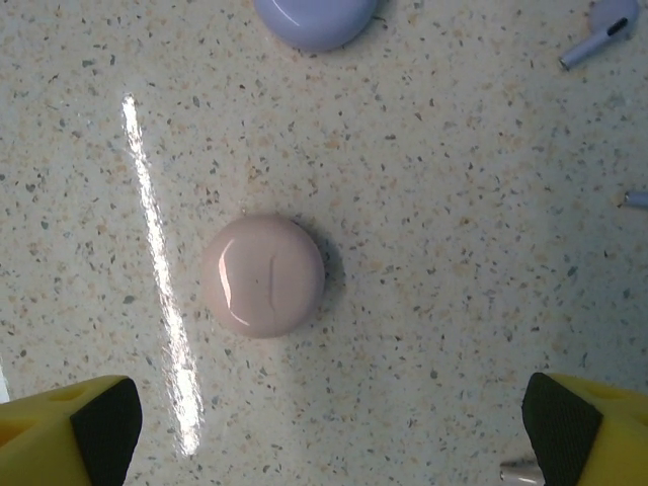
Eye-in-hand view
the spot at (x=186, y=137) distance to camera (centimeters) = 17
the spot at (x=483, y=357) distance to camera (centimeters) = 17
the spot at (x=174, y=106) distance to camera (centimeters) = 16
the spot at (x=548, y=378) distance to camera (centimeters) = 8
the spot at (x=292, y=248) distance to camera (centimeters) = 15
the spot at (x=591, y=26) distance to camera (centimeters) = 16
